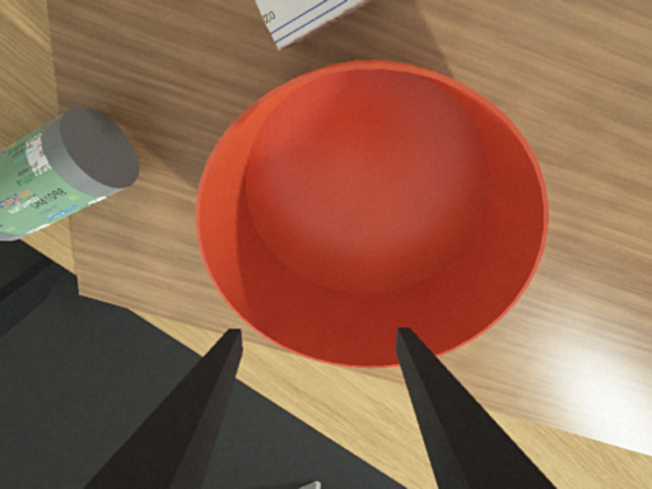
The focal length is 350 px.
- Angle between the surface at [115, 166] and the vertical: 0 degrees
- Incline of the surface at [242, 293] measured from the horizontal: 89 degrees
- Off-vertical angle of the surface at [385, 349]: 1 degree
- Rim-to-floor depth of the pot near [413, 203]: 0.068 m
